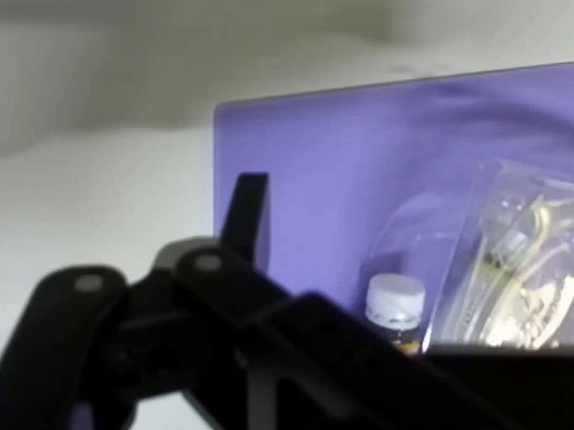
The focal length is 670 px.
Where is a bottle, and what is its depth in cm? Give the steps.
Pixel: (395, 300)
Endpoints: (367, 310), (421, 315)
Apparent span = √((421 - 367)² + (315 - 310)²) = 54 px
Real span ≈ 2.2 cm
Distance from the camera = focal length · real span / apparent span = 670 · 2.2 / 54 = 27.3 cm
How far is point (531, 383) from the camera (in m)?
0.090
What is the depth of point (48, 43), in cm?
17.3
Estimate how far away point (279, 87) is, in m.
0.221
